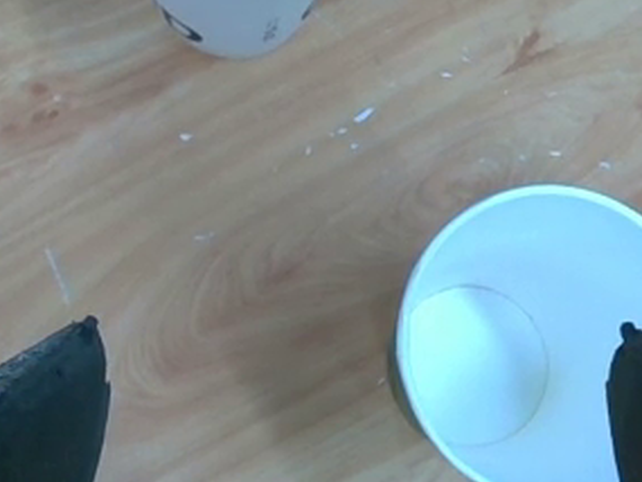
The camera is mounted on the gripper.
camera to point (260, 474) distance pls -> 35.8 cm
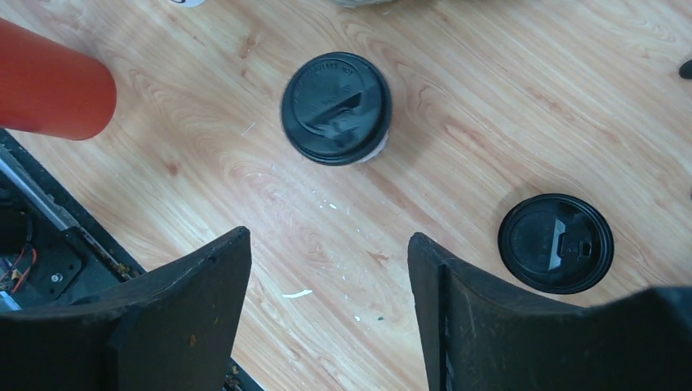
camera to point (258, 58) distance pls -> 40.1 cm
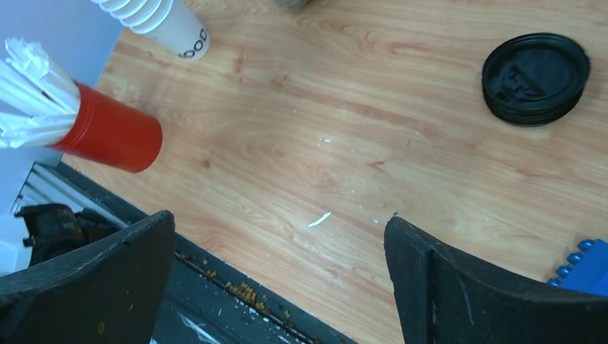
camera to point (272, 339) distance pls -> 45.3 cm
